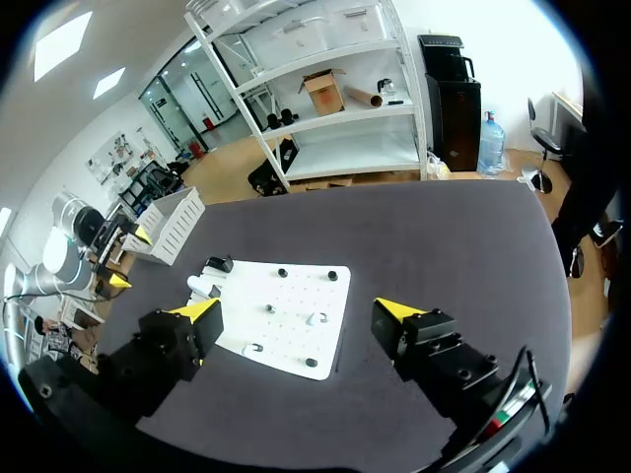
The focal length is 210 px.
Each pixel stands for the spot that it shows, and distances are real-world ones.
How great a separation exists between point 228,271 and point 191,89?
14.122ft

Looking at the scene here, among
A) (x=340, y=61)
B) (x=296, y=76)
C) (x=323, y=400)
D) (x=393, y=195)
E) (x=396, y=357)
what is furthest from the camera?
(x=296, y=76)

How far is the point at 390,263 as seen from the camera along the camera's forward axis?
272 mm

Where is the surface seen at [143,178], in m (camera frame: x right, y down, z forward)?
(-2.663, -0.854, 2.647)

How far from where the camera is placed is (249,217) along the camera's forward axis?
0.469 meters

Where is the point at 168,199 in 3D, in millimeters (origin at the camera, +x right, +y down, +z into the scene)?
(-497, -112, 646)

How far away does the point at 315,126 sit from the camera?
125.2cm

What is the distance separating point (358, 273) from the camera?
283mm

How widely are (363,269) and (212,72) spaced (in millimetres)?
4045

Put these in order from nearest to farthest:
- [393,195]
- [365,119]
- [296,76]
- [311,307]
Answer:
[311,307] → [393,195] → [296,76] → [365,119]

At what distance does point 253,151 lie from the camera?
2892 mm

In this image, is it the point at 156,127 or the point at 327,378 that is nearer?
the point at 327,378

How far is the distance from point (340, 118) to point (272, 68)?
2.670 feet

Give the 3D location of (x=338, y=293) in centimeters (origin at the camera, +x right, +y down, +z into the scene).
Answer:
(4.7, 8.5, 26.8)

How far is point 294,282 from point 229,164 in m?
3.091

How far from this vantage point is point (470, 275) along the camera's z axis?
0.208 m

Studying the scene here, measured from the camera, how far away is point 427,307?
21.1 centimetres

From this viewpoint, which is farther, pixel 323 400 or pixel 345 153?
pixel 345 153

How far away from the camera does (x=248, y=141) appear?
334.2 centimetres

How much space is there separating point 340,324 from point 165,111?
483.2cm

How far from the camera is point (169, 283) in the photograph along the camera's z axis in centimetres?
43.2

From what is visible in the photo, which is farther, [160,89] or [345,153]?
[160,89]

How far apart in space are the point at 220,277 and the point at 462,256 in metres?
0.410
